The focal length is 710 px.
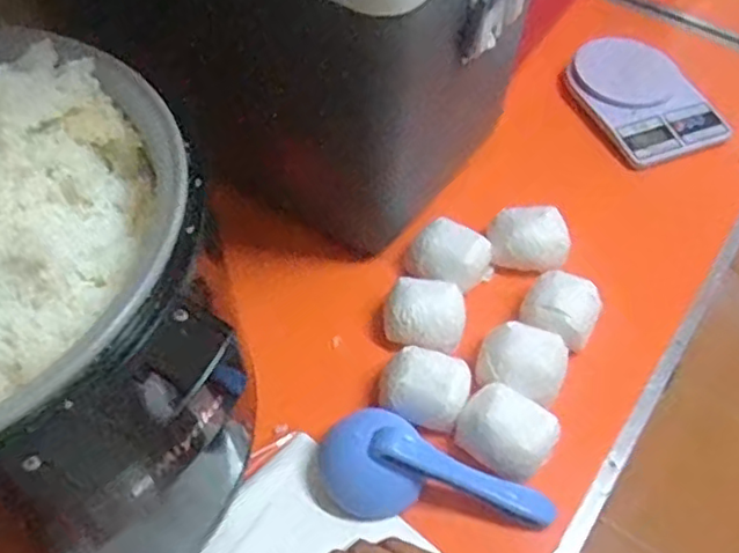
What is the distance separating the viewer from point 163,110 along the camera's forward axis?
0.464 meters

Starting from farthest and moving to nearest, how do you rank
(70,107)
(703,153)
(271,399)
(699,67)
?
(699,67) > (703,153) > (271,399) > (70,107)

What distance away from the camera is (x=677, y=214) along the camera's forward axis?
1076 millimetres

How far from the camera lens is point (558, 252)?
31.21 inches

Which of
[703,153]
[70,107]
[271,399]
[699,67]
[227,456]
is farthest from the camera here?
[699,67]

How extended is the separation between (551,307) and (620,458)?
0.530ft

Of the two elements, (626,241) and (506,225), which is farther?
(626,241)

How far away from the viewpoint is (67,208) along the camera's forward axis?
46.7 centimetres

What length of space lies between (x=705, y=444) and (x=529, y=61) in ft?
3.239

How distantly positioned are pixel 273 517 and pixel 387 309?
0.761 feet

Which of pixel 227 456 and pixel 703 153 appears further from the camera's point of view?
pixel 703 153

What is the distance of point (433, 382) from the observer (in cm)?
65.2

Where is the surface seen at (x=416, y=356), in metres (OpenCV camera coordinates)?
(0.044, 0.076, 0.670)

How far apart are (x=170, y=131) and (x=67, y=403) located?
0.613 feet

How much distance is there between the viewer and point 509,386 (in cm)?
67.3

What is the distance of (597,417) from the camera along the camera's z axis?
4.040 ft

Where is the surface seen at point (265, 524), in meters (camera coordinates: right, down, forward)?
(-0.092, 0.221, 0.633)

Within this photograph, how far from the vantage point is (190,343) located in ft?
1.291

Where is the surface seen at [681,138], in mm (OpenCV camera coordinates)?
(407, -180, 927)

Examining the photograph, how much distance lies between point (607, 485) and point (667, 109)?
531 mm

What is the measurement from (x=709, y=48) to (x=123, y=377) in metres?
1.028

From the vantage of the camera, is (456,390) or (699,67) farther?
(699,67)

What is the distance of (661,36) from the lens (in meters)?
1.107
